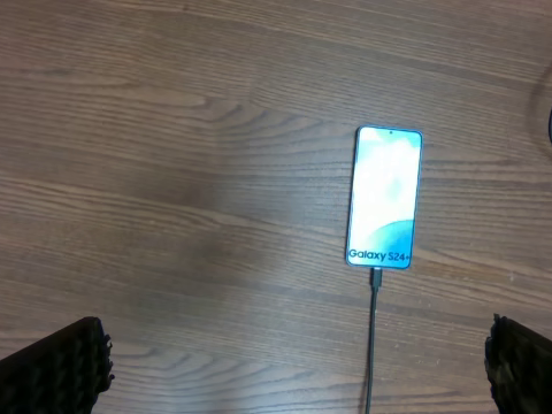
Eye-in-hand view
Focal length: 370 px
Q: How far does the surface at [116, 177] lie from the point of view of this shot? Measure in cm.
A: 41.0cm
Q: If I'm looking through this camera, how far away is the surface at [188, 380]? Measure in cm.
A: 41.9cm
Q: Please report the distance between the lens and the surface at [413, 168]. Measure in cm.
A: 41.8cm
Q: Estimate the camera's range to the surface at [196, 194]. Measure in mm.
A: 415mm
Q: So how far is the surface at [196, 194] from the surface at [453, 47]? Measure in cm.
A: 34.1cm
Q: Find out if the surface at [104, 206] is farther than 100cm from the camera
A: no
